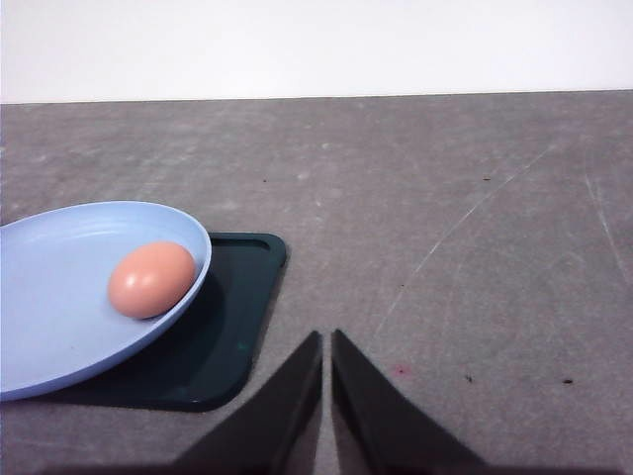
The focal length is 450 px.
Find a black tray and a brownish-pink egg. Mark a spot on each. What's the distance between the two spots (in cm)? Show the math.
Black tray: at (196, 366), depth ~ 26.3 cm
Brownish-pink egg: at (152, 277), depth ~ 27.6 cm
Difference in the image plane ~ 5.9 cm
Depth difference = 27.6 - 26.3 = 1.3 cm
Straight-line distance = sqrt(difference in the image plane**2 + depth difference**2) = sqrt(5.9**2 + 1.3**2) = 6.0 cm
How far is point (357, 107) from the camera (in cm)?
66.1
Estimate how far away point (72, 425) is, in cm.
24.0
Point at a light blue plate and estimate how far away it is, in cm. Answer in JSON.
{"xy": [64, 335], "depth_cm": 28.6}
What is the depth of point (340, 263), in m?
0.347
